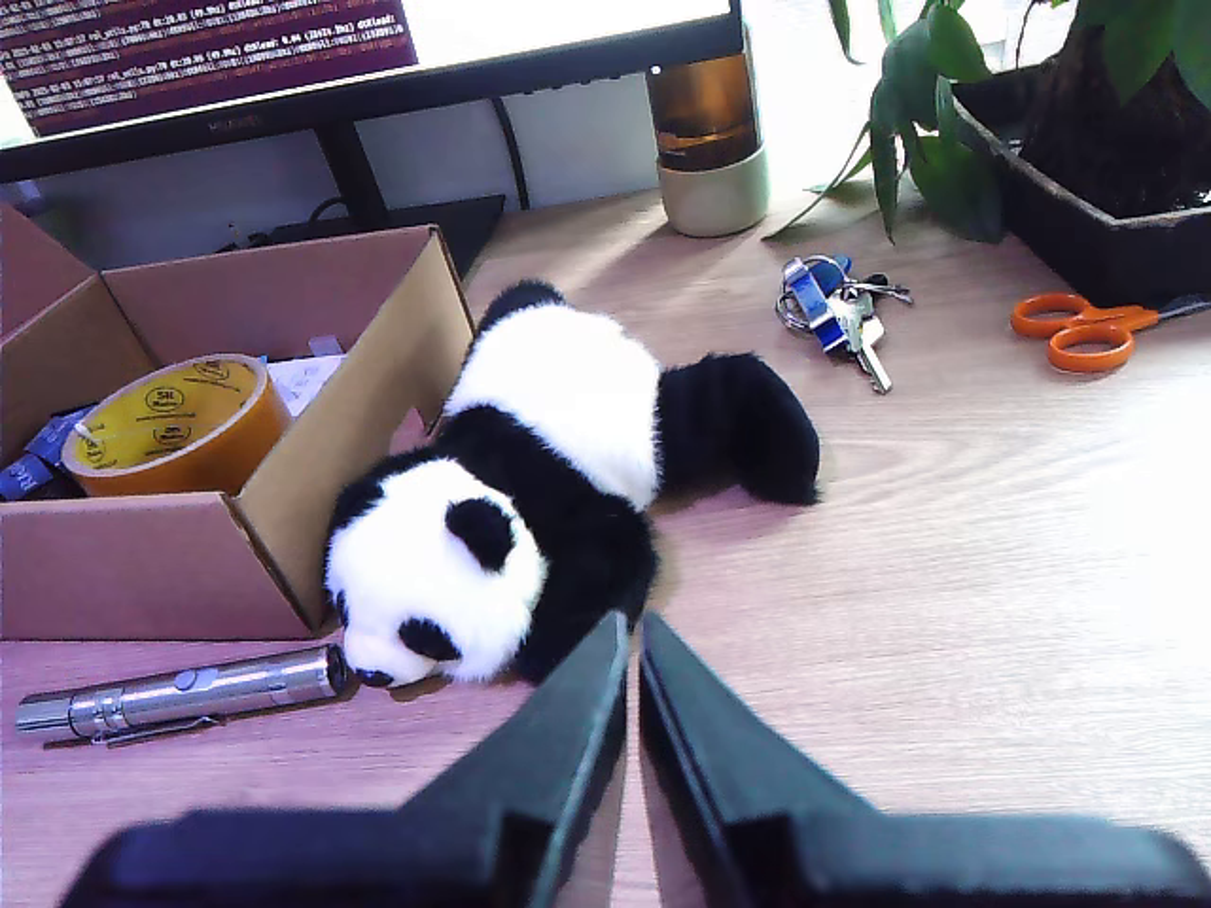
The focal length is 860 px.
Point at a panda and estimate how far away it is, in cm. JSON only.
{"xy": [542, 502], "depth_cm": 27.9}
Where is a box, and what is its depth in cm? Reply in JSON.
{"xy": [351, 443], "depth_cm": 33.5}
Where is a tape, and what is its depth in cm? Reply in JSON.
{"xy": [176, 424], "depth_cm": 40.1}
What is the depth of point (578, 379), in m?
0.298
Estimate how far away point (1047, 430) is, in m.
0.319
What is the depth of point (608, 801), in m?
0.105
